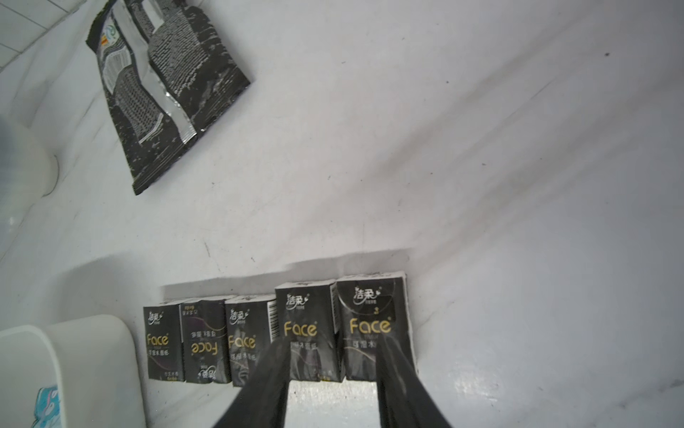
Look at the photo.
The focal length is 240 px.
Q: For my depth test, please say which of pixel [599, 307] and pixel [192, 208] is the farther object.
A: Pixel [192, 208]
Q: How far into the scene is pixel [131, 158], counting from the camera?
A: 24.9cm
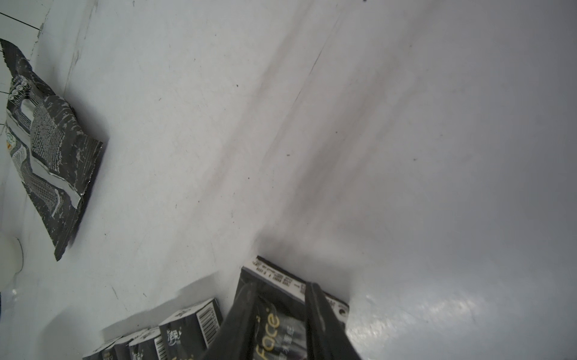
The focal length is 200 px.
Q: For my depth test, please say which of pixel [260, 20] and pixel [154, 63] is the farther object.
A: Pixel [154, 63]
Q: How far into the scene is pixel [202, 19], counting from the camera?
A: 14.8cm
